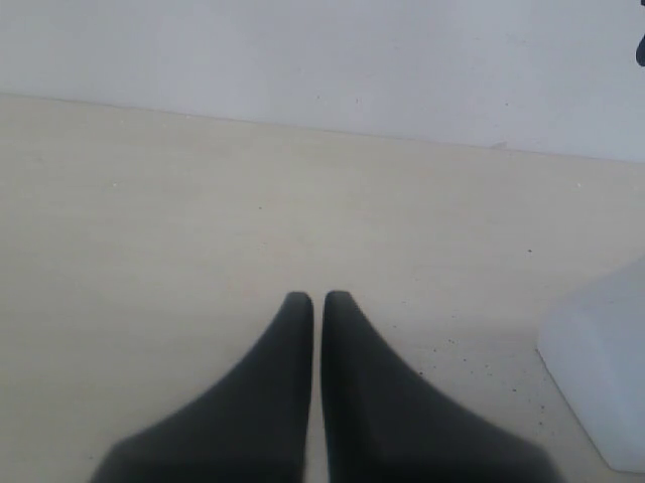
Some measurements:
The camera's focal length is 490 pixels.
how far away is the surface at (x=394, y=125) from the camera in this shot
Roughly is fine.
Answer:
About 58 cm.
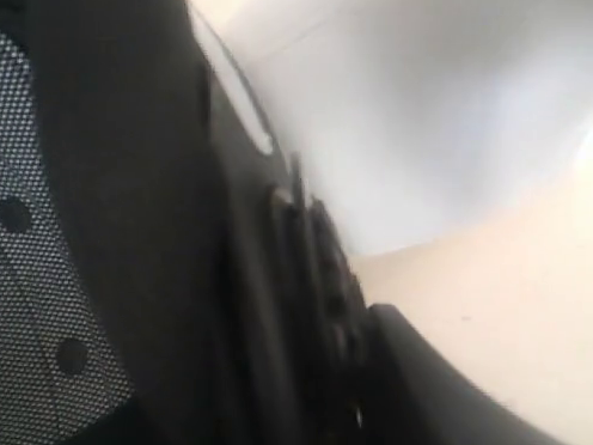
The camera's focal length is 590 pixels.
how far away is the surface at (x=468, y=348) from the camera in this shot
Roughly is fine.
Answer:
About 27 cm.
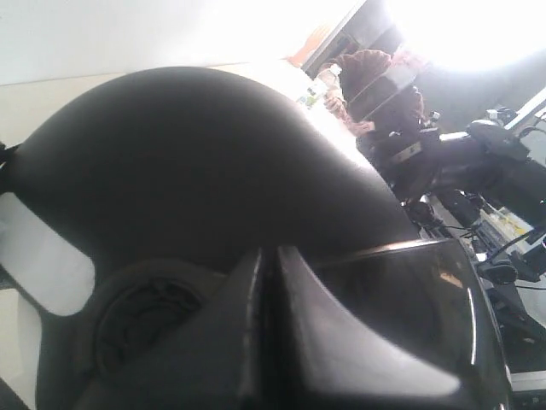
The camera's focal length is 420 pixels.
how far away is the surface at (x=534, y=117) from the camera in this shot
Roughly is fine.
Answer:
About 134 cm.
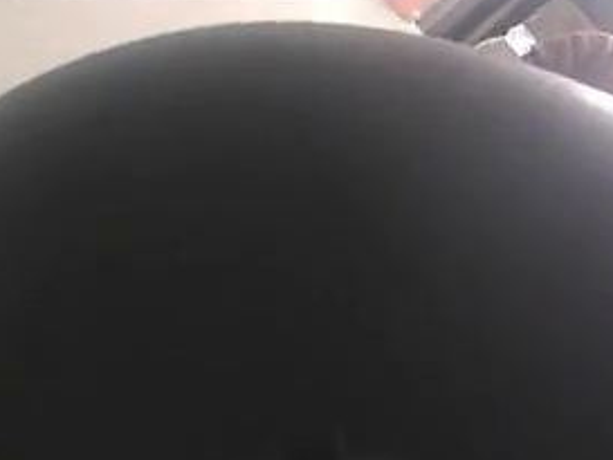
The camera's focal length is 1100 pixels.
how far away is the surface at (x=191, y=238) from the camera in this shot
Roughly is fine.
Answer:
About 15 cm.
